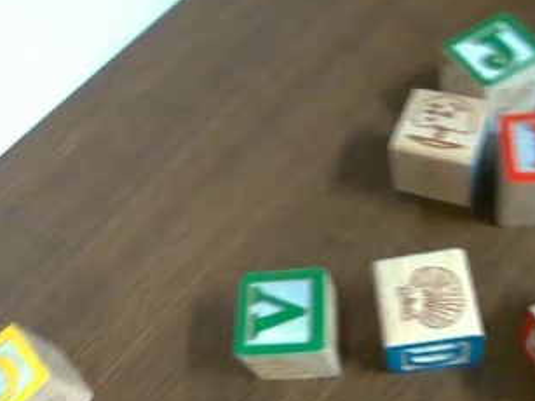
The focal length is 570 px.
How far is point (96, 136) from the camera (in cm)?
29.0
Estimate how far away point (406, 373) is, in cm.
20.1
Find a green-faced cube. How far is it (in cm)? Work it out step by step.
Position in the image: (286, 339)
Edge pixels: (236, 323), (335, 323)
Apparent size = 335 - 236 = 99 px
Actual size ≈ 3.3 cm
Depth = focal length * actual size / apparent size = 570 * 3.3 / 99 = 19.0 cm
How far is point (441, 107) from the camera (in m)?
0.212
